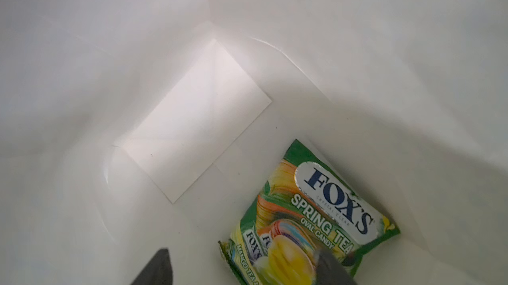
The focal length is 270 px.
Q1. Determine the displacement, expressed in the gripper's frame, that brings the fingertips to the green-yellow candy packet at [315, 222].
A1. right: 2.9 inches, down: 4.8 inches and forward: 4.9 inches

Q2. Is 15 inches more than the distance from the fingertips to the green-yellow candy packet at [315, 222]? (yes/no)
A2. yes

